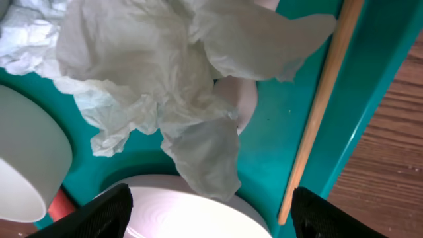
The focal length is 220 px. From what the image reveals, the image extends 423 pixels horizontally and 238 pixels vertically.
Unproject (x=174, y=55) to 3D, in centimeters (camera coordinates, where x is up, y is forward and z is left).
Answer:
(2.4, 8.1, 1.4)

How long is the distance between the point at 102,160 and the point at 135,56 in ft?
0.440

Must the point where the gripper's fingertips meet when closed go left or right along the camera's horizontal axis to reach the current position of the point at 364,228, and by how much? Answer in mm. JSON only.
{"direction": "right", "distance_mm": 44}

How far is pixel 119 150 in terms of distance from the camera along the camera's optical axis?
5.73 inches

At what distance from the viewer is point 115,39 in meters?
0.078

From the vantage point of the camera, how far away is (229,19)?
2.71 inches

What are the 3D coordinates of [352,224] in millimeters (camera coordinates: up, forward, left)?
(-30, 62, -40)

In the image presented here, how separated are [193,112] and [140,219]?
195 mm

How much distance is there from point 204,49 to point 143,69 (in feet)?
0.084

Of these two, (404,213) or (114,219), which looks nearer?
(114,219)

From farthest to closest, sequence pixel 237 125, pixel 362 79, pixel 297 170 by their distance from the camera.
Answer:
pixel 297 170
pixel 237 125
pixel 362 79

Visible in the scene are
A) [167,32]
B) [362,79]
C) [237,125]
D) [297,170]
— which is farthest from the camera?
[297,170]

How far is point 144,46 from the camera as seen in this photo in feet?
0.261

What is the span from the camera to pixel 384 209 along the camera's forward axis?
170 mm

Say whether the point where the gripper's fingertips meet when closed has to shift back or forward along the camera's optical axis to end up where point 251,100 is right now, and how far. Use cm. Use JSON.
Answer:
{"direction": "forward", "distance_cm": 2.0}

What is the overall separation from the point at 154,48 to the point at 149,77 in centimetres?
1.2

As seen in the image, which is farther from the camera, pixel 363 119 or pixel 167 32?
pixel 363 119

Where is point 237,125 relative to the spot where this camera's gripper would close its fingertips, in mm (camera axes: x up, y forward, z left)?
(30, 30, -15)

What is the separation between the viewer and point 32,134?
13.7 cm

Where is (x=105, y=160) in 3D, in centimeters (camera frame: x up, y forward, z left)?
(-3.6, 18.3, 9.2)

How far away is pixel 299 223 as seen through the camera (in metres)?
0.088

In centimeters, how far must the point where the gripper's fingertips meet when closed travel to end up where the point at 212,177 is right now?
1.1

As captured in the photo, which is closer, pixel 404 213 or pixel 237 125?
pixel 237 125

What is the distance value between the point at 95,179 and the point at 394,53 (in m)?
0.236

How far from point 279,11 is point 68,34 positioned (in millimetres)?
85

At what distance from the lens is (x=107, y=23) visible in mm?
75

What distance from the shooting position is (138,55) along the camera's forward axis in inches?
3.21
